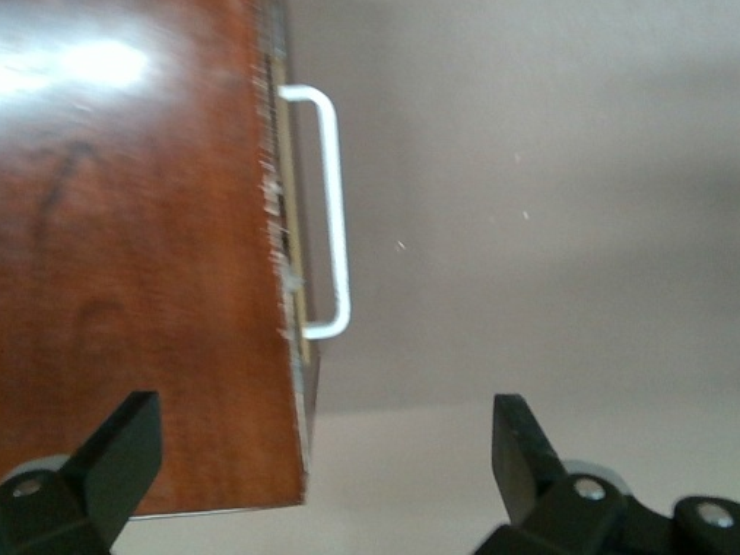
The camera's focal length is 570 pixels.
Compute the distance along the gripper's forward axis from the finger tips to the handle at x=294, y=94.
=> 8.2 inches in the pointing direction.
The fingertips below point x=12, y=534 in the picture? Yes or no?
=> No.
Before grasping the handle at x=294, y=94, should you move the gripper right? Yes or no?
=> no
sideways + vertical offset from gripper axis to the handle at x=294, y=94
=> Move the gripper 1.3 inches to the left and 4.7 inches up.
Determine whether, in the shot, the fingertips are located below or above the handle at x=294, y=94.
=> The fingertips appear below the handle at x=294, y=94 in the shot.
